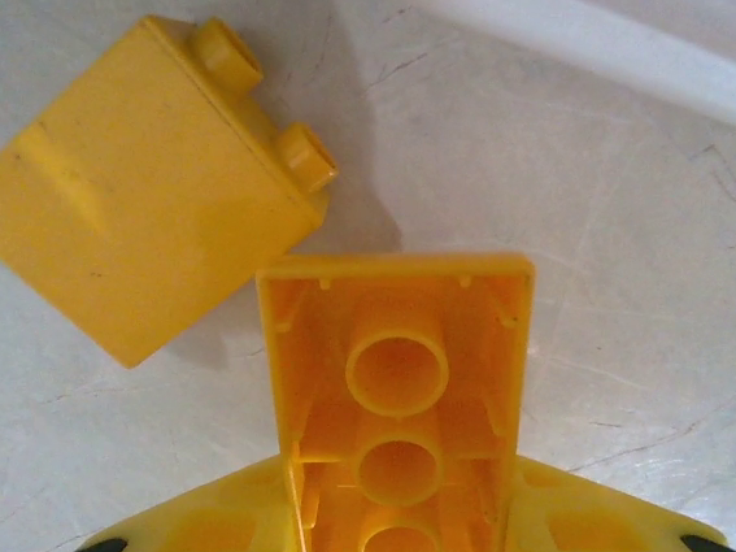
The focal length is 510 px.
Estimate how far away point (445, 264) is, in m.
0.064
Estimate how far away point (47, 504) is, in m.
0.106
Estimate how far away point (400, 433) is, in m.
0.071
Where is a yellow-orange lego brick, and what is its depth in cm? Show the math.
Pixel: (147, 194)
Endpoints: (43, 295), (252, 101)
Apparent size = sqrt((252 - 43)^2 + (295 - 101)^2) = 285 px
Real size ≈ 4.0 cm
Depth = focal length * real size / apparent size = 510 * 4.0 / 285 = 7.2 cm
